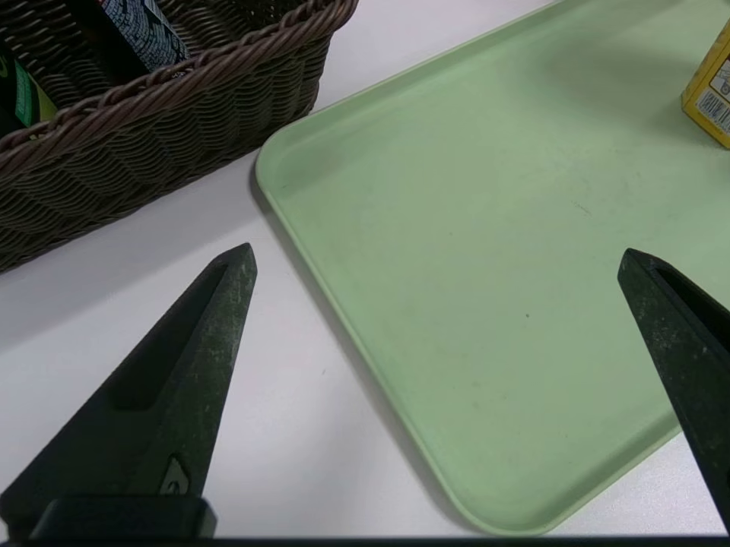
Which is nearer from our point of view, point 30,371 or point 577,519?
point 577,519

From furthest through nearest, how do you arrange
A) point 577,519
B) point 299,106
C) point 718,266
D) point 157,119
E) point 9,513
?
1. point 299,106
2. point 718,266
3. point 157,119
4. point 577,519
5. point 9,513

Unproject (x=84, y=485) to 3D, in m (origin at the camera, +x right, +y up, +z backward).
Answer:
(-0.036, -0.027, -0.064)

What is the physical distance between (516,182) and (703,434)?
0.770ft

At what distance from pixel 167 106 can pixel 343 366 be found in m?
0.151

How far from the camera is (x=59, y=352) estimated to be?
0.282 meters

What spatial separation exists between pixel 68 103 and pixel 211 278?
309 millimetres

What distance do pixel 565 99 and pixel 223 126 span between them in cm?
22.4

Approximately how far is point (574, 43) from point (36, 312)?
39.7cm

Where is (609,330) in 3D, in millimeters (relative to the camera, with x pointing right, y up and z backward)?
(132, -31, -255)

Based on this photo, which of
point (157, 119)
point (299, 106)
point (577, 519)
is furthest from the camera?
point (299, 106)

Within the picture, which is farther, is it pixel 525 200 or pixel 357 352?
pixel 525 200

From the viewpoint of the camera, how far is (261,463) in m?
0.246

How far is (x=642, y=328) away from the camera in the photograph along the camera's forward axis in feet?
0.354

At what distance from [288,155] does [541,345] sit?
0.643 ft

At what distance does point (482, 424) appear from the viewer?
24.1 cm

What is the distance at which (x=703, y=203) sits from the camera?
28.3 centimetres

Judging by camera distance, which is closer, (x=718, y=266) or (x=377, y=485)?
(x=377, y=485)

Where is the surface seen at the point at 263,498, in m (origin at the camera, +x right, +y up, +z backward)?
(-0.048, -0.109, -0.238)

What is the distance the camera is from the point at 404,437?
0.245 metres

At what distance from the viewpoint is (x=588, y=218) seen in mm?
285

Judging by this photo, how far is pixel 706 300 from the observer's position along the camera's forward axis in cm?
9.2

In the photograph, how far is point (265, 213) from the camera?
0.311 m
